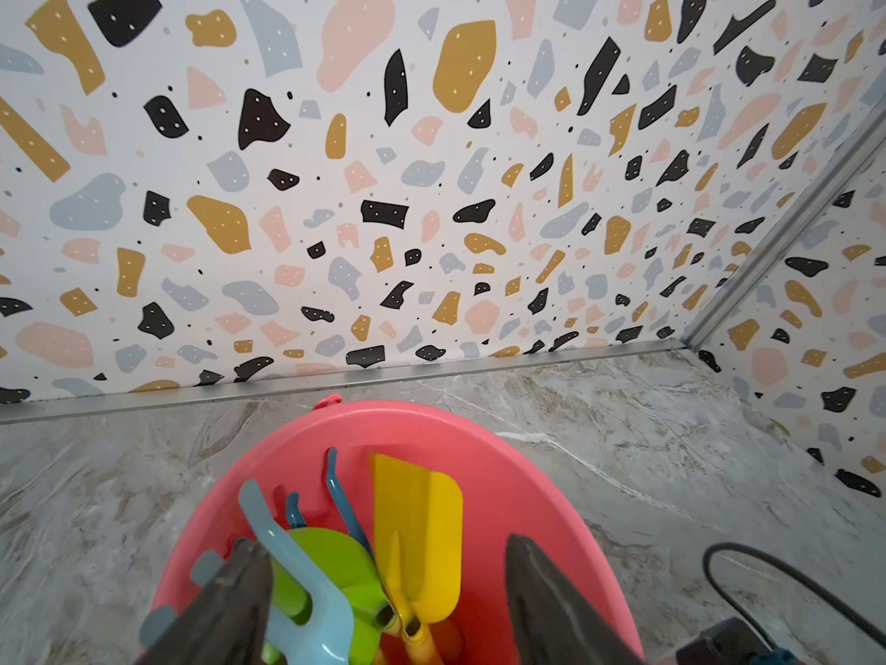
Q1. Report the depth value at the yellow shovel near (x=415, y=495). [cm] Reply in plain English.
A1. The yellow shovel near (x=415, y=495) is at a depth of 20.4 centimeters.

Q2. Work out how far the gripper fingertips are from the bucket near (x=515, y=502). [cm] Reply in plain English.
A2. The bucket near (x=515, y=502) is located 15.6 centimeters from the end effector's fingertips.

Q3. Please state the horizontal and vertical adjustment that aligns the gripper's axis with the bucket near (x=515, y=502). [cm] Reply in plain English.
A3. Aligning the claw with the bucket near (x=515, y=502) in the end effector's frame takes 7.6 centimeters right and 9.3 centimeters down.

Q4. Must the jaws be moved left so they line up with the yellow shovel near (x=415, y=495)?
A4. No.

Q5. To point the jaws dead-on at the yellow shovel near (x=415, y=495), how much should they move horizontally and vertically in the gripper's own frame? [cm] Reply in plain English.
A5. The in-plane displacement from the gripper axis to the yellow shovel near (x=415, y=495) amounts to 1.4 centimeters right and 7.2 centimeters down.

